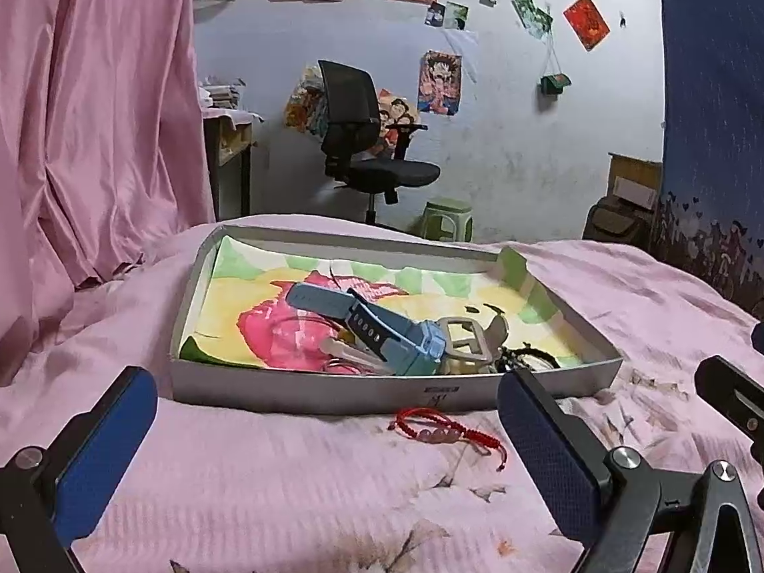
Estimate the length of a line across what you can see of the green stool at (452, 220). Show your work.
Real size ≈ 30.7 cm
Edge pixels: (417, 217), (472, 223)
Size in the image = sqrt((472 - 417)^2 + (223 - 217)^2) = 55 px
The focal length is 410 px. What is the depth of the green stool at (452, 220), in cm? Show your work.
Depth = focal length * real size / size in the image = 410 * 30.7 / 55 = 228.9 cm
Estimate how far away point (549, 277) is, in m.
0.535
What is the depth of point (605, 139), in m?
2.297
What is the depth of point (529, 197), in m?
2.389
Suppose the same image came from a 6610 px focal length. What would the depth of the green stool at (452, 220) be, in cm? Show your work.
Depth = focal length * real size / size in the image = 6610 * 30.7 / 55 = 3689.6 cm
